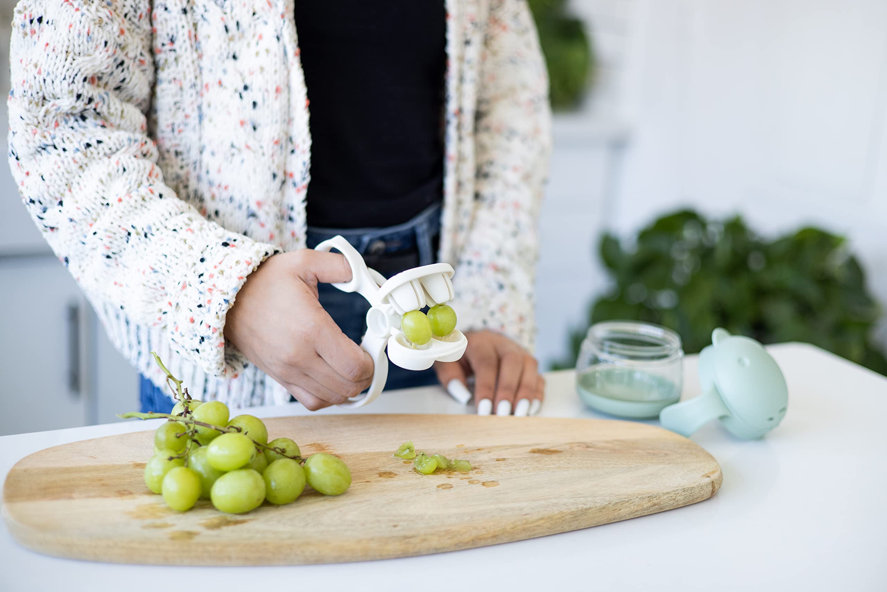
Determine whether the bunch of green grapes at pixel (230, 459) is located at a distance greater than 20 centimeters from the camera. Yes
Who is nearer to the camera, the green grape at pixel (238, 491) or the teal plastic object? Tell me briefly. the green grape
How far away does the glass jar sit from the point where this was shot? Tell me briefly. Depth: 64 centimeters.
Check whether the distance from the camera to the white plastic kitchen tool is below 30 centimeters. No
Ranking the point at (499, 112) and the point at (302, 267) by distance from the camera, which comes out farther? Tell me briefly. Probably the point at (499, 112).
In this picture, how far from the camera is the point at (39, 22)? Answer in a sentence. That's 54 centimeters.
